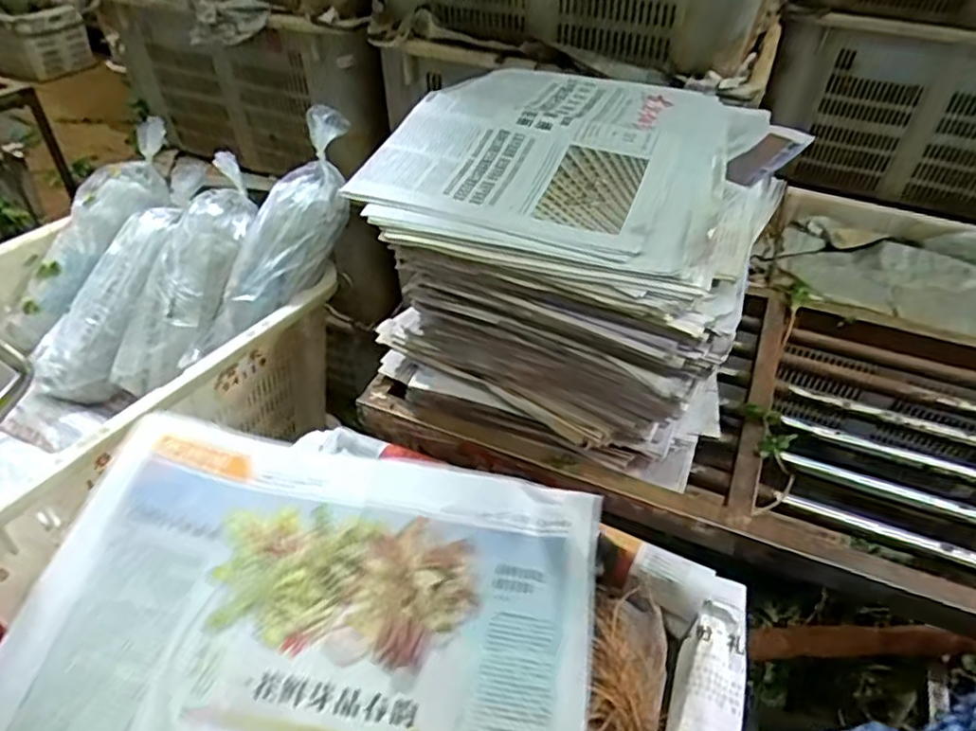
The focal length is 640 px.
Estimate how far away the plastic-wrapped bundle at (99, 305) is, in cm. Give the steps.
Opposite edges: (148, 209), (77, 403)
True size ≈ 31.9 cm
Size in pixels = √((148 − 77)² + (403 − 209)²) = 207 px
Distance from the camera = focal length × true size / size in pixels = 640 × 31.9 / 207 = 98.6 cm
